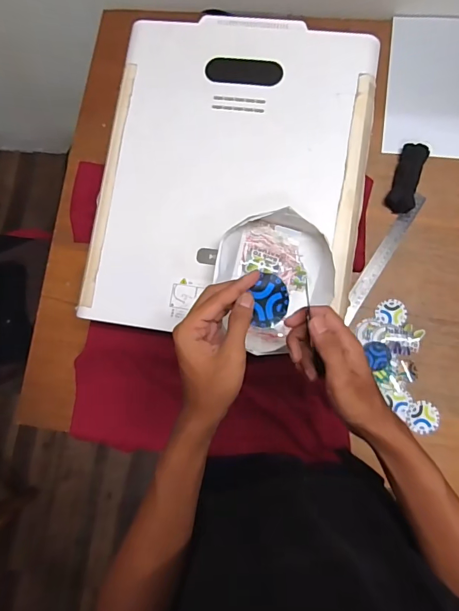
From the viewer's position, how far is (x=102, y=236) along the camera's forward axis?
630mm

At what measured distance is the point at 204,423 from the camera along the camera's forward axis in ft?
1.23

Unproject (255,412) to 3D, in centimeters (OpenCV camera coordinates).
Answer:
(4.8, 19.9, 74.4)

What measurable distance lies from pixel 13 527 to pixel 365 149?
1.68m

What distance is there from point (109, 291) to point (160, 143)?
0.25 m

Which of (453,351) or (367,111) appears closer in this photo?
(367,111)

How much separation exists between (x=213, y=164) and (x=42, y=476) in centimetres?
144.7

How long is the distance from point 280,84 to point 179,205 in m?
0.25

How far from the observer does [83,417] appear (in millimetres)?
749

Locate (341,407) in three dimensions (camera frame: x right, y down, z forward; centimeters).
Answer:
(10.6, 9.8, 38.1)

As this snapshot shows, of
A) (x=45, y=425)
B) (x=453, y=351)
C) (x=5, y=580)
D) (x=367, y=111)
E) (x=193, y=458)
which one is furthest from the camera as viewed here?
(x=5, y=580)

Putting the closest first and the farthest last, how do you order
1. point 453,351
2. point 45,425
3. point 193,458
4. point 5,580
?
point 193,458 < point 453,351 < point 45,425 < point 5,580

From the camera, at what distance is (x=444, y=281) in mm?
728

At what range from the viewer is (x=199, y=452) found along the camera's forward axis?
38.5cm

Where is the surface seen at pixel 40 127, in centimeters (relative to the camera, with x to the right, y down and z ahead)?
(-84.8, -79.9, 179.4)

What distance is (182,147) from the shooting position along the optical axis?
633 mm

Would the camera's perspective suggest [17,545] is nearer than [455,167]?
No

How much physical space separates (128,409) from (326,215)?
483 millimetres

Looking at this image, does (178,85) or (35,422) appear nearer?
(178,85)

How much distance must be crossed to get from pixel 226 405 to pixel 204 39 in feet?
1.94

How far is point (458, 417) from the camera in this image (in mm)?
692

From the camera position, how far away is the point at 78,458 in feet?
4.88

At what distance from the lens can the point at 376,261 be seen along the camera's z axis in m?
0.74
